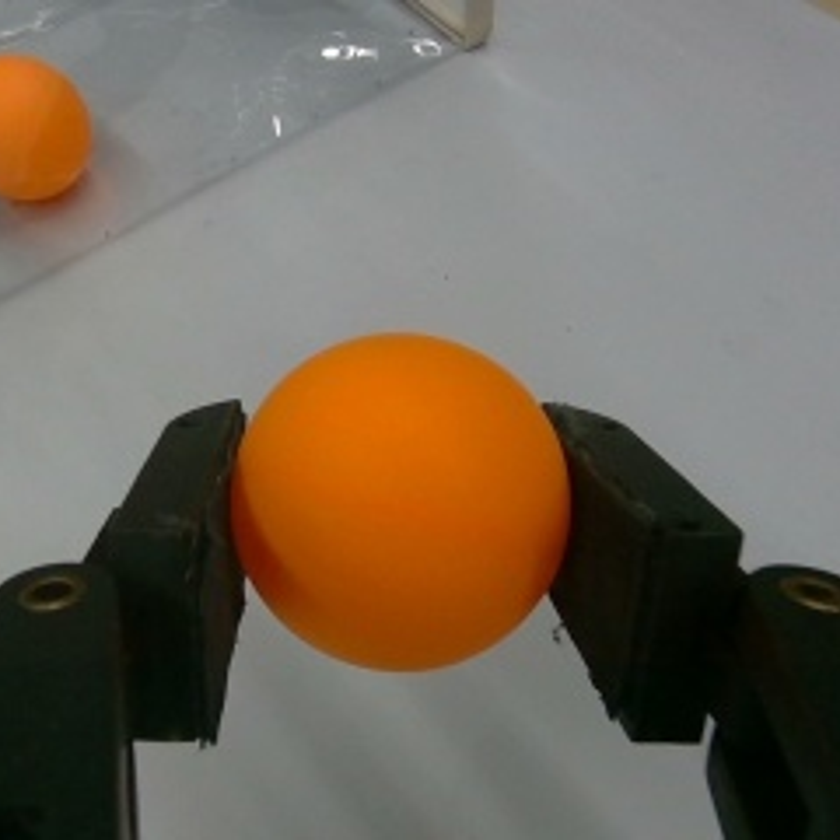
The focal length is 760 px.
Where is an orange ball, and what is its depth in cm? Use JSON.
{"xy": [15, 110], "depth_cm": 20.8}
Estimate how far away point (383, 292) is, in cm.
21.5
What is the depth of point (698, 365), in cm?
20.0
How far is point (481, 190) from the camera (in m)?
0.233
